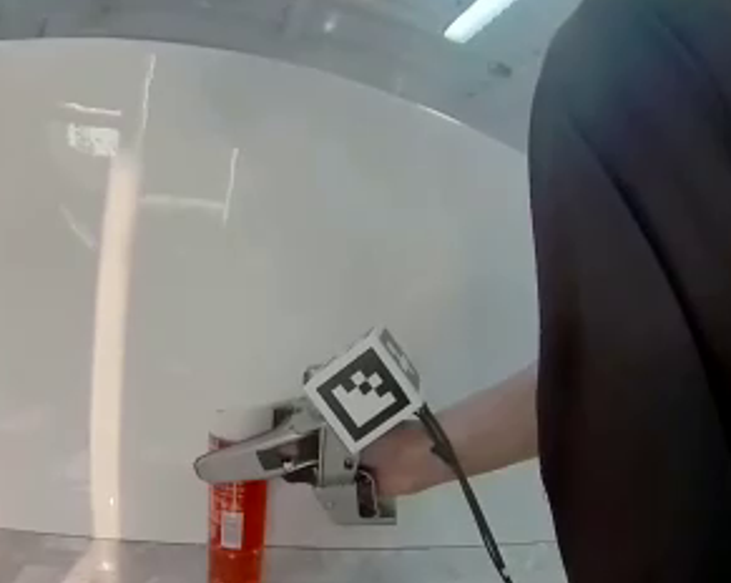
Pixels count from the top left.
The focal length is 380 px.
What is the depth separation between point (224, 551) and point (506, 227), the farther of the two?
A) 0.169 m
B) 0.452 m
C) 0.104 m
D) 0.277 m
D
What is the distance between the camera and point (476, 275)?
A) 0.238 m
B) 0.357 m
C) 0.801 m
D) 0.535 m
D
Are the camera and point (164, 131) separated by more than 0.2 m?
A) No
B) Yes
B
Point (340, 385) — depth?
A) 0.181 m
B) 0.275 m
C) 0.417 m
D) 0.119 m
B
